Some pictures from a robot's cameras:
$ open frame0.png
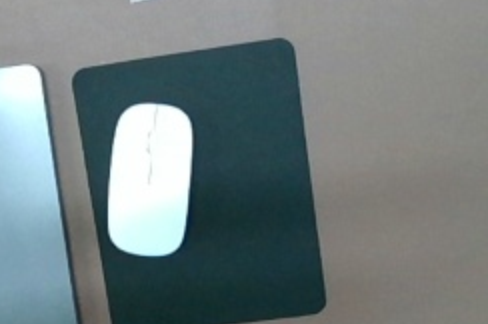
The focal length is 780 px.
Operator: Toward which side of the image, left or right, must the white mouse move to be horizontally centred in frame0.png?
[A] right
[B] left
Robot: A
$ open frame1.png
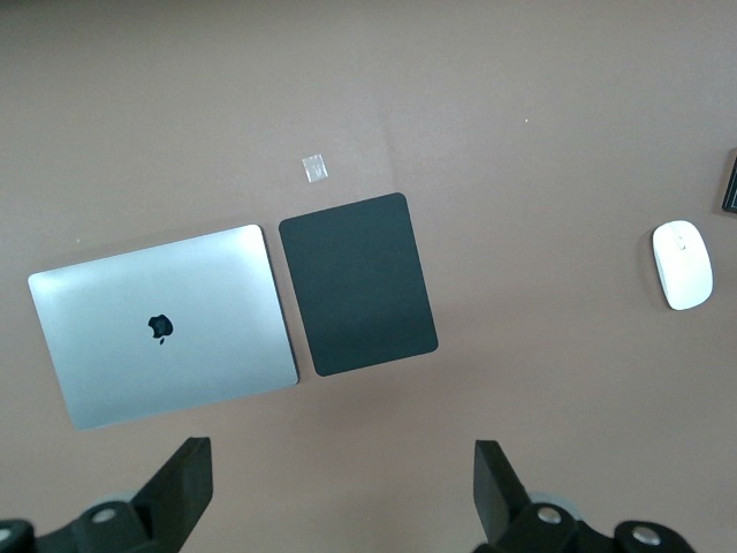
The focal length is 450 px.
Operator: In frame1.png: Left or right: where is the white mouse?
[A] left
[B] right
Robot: B
